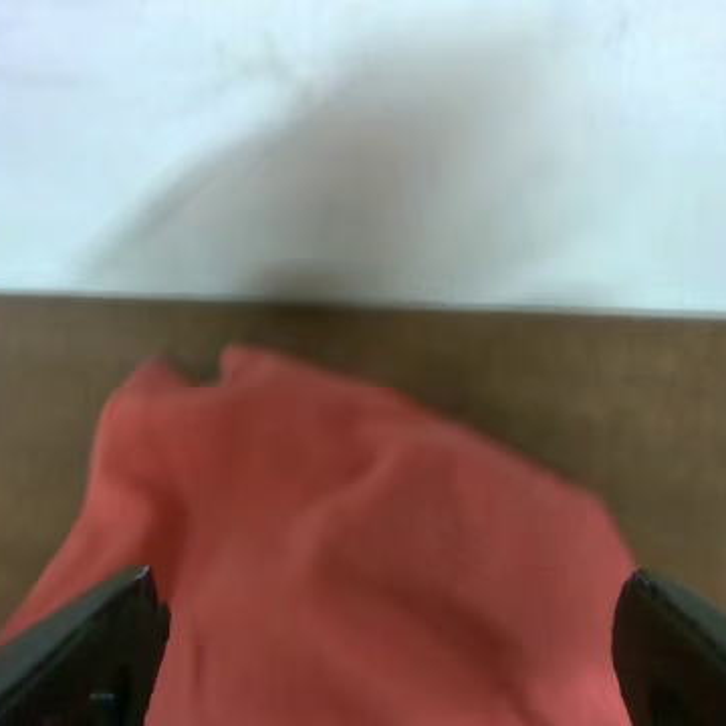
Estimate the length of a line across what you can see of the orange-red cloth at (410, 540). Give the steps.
Physical size ≈ 16.9 cm
Edges: (72, 533), (624, 546)
Size in pixels = √((624 − 72)² + (546 − 533)²) = 552 px
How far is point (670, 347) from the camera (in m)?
0.207
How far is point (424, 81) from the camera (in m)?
0.160
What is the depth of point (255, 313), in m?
0.258
